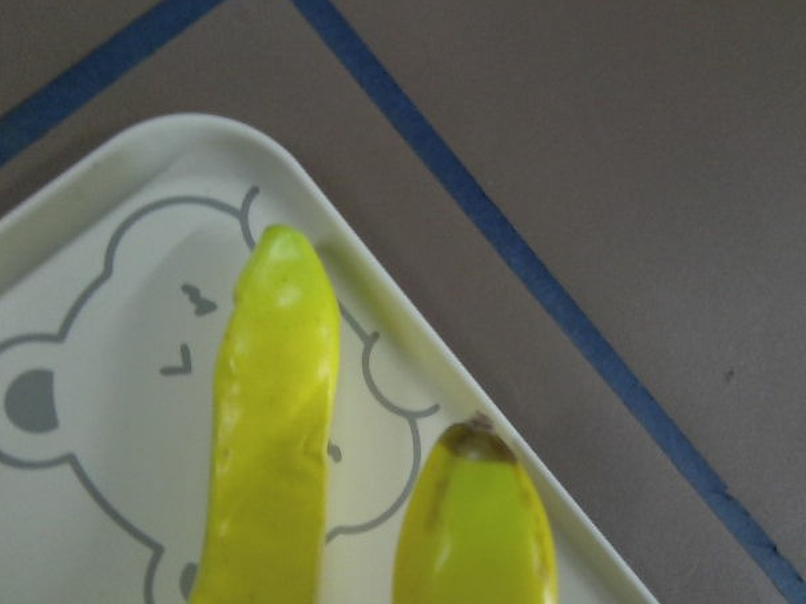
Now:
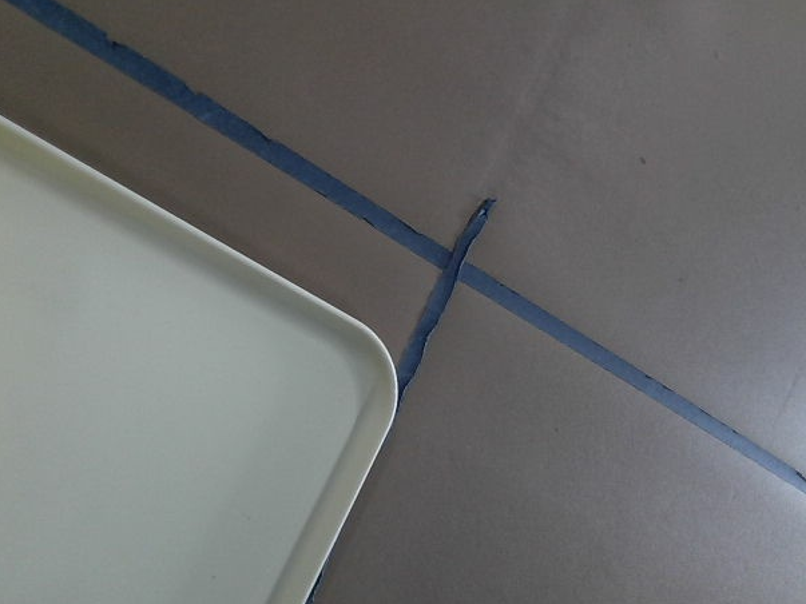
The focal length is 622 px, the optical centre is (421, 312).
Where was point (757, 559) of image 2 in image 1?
out of view
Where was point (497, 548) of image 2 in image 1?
out of view
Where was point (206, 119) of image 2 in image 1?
[789, 592]
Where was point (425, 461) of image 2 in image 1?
out of view
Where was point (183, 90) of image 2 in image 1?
[779, 559]
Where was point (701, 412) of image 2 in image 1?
out of view
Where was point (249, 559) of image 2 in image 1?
out of view
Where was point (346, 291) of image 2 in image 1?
out of view
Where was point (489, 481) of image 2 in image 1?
out of view
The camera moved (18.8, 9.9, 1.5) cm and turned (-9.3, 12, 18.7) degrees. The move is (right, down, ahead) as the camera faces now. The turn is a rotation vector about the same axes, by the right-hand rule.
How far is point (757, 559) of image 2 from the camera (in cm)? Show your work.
Same point in image 1: out of view, so can't triangulate
Depth ≈ 39.1 cm
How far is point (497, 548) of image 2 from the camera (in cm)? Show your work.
Same point in image 1: out of view, so can't triangulate
Depth ≈ 30.6 cm
